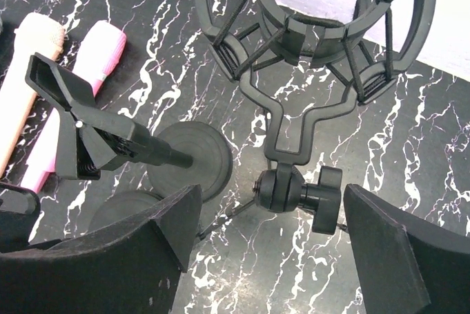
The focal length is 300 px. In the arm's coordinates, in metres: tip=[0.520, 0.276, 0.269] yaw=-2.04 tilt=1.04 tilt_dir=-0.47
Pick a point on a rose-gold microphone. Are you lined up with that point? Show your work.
Rose-gold microphone: pixel (40, 32)
Going straight down, the gripper lands at: (272, 189)
Gap right in the image ≈ -0.287 m
Gap up in the image ≈ 0.204 m
Image right, in the arm's axes = (cos(yaw), sin(yaw)) = (cos(-2.04), sin(-2.04)) = (-0.452, -0.892)
Image up, in the arm's axes = (-sin(yaw), cos(yaw)) = (0.892, -0.452)
Move = gap right * image right + gap up * image up = -0.287 * (-0.452, -0.892) + 0.204 * (0.892, -0.452) = (0.312, 0.164) m
Target = tip + move = (0.520, 0.276) + (0.312, 0.164) = (0.832, 0.440) m
Length of the move = sqrt(0.312^2 + 0.164^2) = 0.352 m
Lined up (within 0.02 m)? 0.352 >= 0.02, so no
